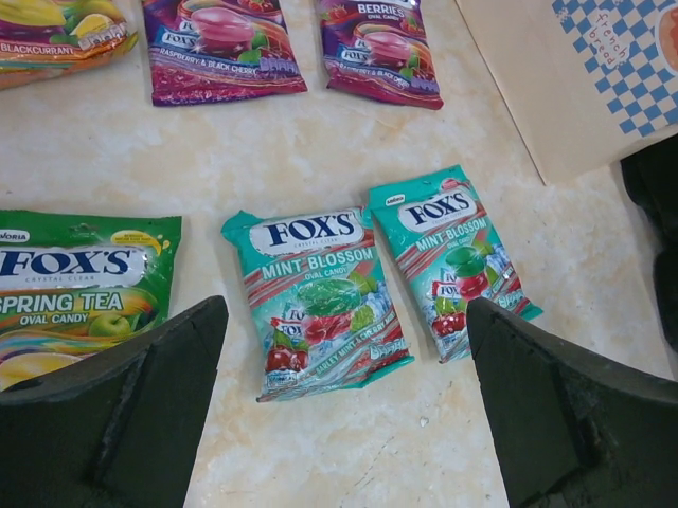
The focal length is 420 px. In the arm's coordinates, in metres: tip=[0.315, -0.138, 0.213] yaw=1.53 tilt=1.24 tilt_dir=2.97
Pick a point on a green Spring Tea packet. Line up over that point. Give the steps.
Green Spring Tea packet: pixel (74, 286)
Going straight down, the gripper lands at: (268, 355)
Error right in the picture ≈ -0.128 m
Error up in the picture ≈ 0.036 m
Picture right, in the arm's axes = (cos(yaw), sin(yaw)) = (cos(1.53), sin(1.53)) = (0.041, 0.999)
Picture up, in the arm's axes = (-sin(yaw), cos(yaw)) = (-0.999, 0.041)
Move = error right * picture right + error up * picture up = -0.128 * (0.041, 0.999) + 0.036 * (-0.999, 0.041) = (-0.041, -0.126) m
New position = tip + move = (0.315, -0.138) + (-0.041, -0.126) = (0.274, -0.264) m
Length of the move = sqrt((-0.041)^2 + (-0.126)^2) = 0.133 m
Lined up to begin with (within 0.02 m)? 0.133 >= 0.02, so no
